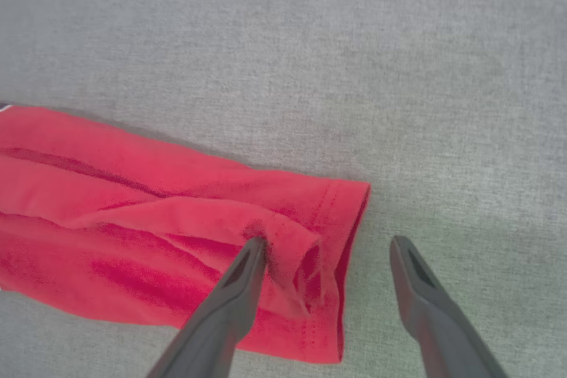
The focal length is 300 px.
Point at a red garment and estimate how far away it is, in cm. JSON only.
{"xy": [87, 215], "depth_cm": 14.6}
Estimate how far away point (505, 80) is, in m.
0.149
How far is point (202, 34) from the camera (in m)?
0.181
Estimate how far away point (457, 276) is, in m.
0.142
